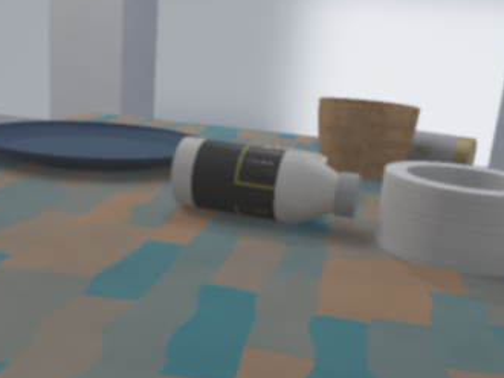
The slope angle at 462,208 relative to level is 90 deg.
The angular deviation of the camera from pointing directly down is 77 deg.
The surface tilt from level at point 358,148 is 80 deg.
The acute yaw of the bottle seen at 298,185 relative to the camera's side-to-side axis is 17 deg.
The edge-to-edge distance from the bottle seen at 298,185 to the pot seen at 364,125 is 6.5 in.
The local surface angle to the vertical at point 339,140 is 9 deg.
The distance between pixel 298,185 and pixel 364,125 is 8.3 in.
